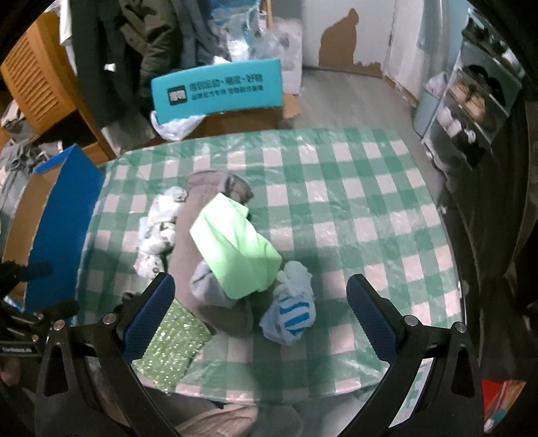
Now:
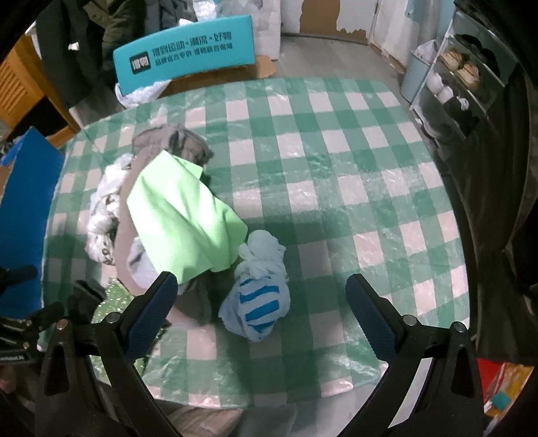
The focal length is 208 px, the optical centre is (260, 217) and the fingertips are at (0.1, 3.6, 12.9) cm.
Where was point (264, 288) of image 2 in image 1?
[298, 303]
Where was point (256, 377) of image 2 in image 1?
[284, 375]
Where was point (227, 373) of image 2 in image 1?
[261, 372]
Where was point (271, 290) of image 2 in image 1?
[303, 305]
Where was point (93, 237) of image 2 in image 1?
[145, 257]
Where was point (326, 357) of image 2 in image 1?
[340, 361]
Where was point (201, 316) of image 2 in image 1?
[244, 326]
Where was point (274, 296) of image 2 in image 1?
[305, 309]
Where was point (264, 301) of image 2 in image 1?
[298, 313]
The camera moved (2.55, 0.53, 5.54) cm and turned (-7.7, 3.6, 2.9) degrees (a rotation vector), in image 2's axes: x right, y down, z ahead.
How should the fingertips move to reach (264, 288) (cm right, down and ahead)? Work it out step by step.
Same point in image 1: (298, 303)
Lens distortion: too large to triangulate
Estimated depth ≈ 14.2 cm
Right of the camera ≈ 0.3 cm
Down from the camera ≈ 5.1 cm
Offset = (right, down, depth) - fingertips = (0.3, 5.1, 14.2) - (0.1, 3.6, 12.9) = (0.2, 1.5, 1.3) cm
Between the fingers? maybe
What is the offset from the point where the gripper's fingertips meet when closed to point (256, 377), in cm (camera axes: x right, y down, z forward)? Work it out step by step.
Same point in image 1: (284, 375)
Lens distortion: too large to triangulate
Estimated depth ≈ 13.8 cm
Right of the camera ≈ -0.4 cm
Down from the camera ≈ 13.6 cm
Offset = (right, down, depth) - fingertips = (-0.4, 13.6, 13.8) - (0.1, 3.6, 12.9) = (-0.5, 10.0, 0.9) cm
Between the fingers? no
